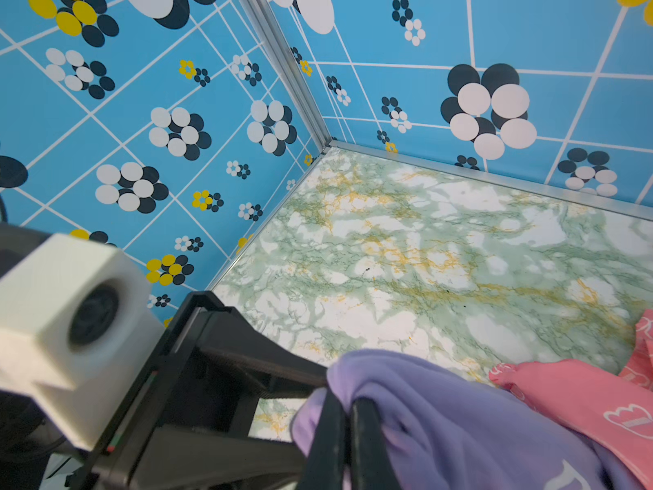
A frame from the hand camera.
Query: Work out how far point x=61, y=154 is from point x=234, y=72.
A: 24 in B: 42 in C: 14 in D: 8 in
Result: C: 14 in
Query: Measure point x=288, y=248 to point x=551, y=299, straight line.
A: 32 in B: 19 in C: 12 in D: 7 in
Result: B: 19 in
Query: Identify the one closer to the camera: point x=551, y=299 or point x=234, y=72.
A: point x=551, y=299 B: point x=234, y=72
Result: A: point x=551, y=299
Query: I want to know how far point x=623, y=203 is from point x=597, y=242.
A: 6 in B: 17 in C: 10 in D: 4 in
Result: D: 4 in
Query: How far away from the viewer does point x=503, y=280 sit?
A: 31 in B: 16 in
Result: B: 16 in
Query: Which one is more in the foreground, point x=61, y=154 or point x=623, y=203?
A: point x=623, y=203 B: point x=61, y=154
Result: A: point x=623, y=203
